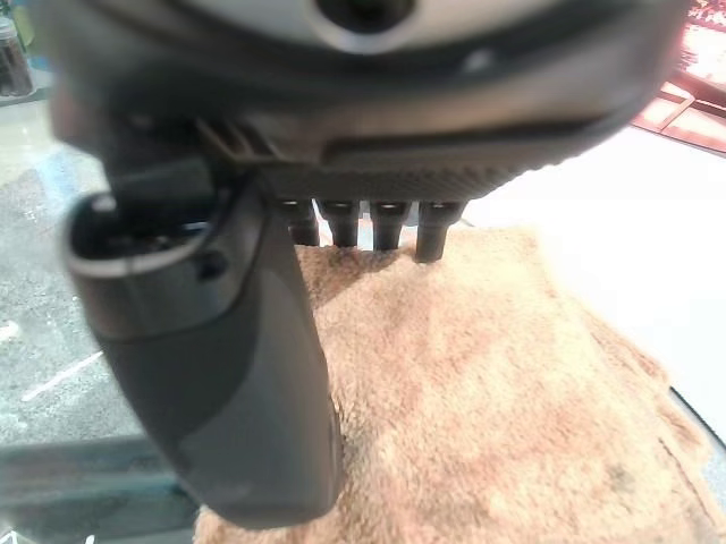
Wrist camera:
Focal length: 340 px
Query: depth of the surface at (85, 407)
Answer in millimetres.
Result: Around 167 millimetres.
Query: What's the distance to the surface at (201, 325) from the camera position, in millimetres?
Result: Depth: 52 millimetres.
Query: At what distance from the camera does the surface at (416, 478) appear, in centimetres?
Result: The surface at (416, 478) sits about 11 centimetres away.
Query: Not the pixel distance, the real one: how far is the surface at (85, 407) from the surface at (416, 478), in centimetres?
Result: My estimate is 16 centimetres.
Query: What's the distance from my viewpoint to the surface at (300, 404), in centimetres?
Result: 7 centimetres.
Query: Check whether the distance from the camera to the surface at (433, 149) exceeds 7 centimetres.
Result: No.
